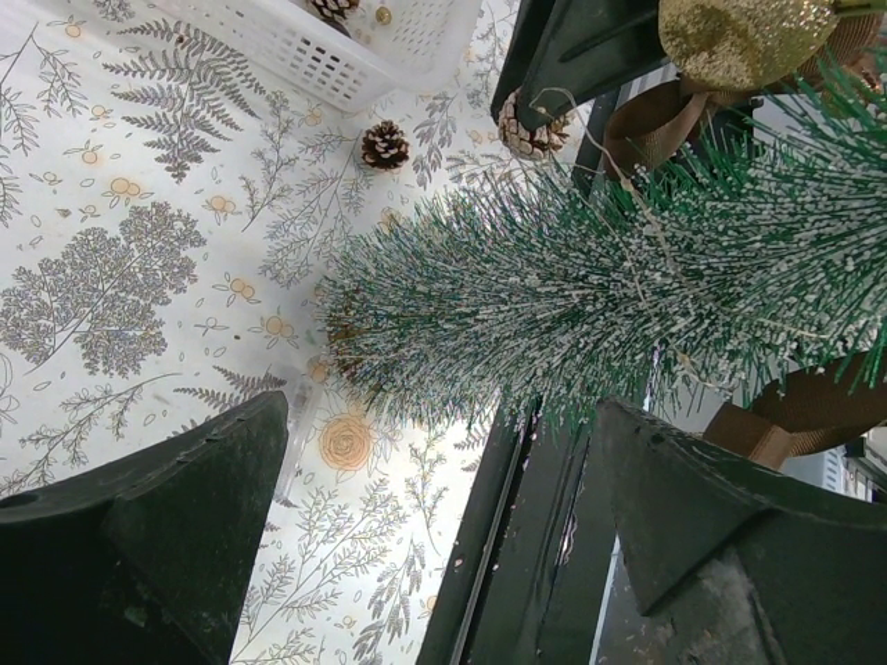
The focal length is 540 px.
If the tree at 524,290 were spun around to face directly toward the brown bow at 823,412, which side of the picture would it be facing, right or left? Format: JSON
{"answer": "right"}

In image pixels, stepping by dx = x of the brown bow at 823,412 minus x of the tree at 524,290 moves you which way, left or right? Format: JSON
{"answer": "right"}

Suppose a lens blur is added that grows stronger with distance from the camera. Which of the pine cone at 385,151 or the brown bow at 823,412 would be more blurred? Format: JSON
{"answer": "the pine cone"}

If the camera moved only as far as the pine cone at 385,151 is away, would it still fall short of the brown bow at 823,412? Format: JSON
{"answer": "no"}

